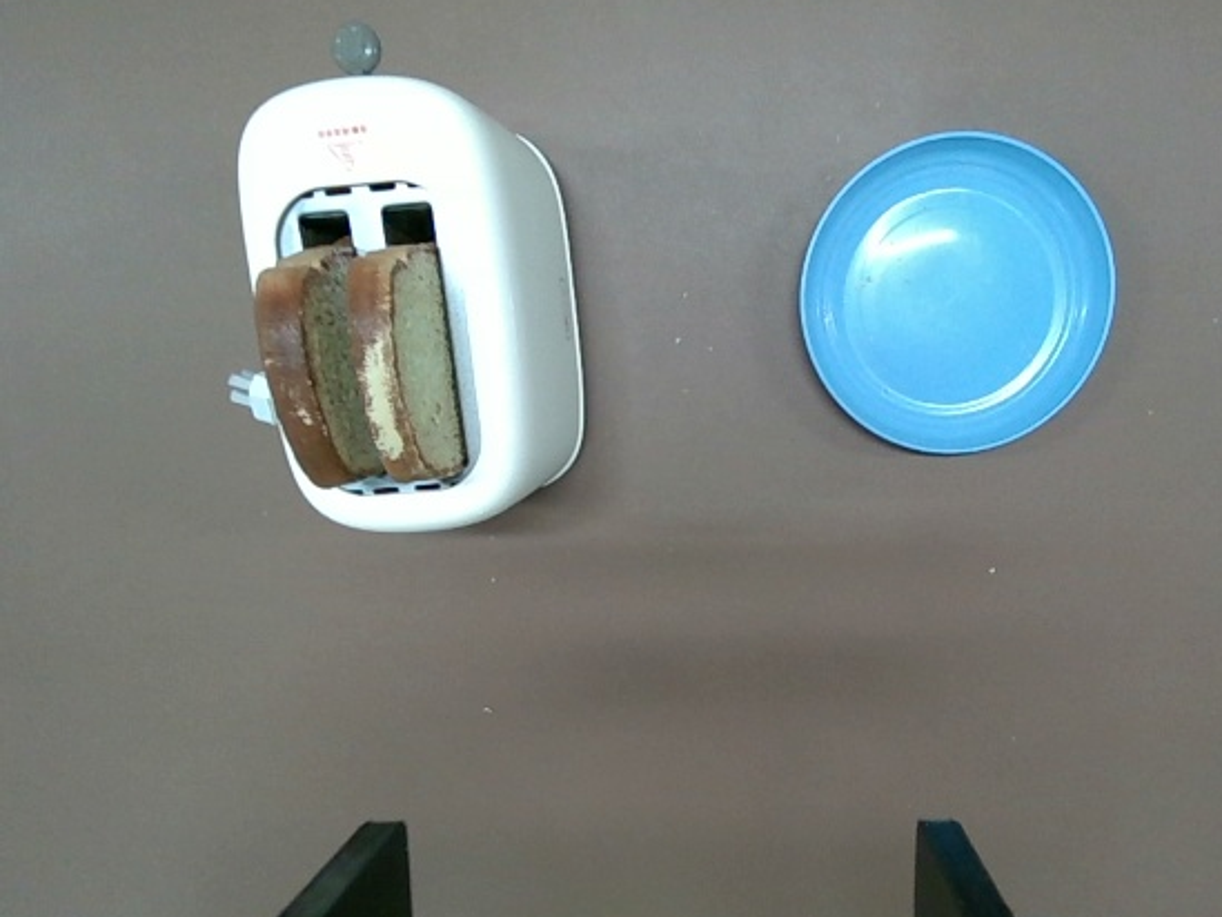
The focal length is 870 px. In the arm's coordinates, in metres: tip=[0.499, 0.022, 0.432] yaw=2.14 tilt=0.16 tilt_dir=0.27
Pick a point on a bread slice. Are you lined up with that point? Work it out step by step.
Bread slice: pixel (392, 283)
Going straight down, the gripper lands at: (734, 452)
Gap right in the image: about -0.135 m
Gap up in the image: about 0.111 m
Image right, in the arm's axes = (cos(yaw), sin(yaw)) = (cos(2.14), sin(2.14)) = (-0.539, 0.842)
Image up, in the arm's axes = (-sin(yaw), cos(yaw)) = (-0.842, -0.539)
Move = gap right * image right + gap up * image up = -0.135 * (-0.539, 0.842) + 0.111 * (-0.842, -0.539) = (-0.021, -0.173) m
Target = tip + move = (0.499, 0.022) + (-0.021, -0.173) = (0.478, -0.151) m
Length of the move = sqrt((-0.021)^2 + (-0.173)^2) = 0.174 m
Lined up (within 0.02 m)? 0.174 >= 0.02, so no
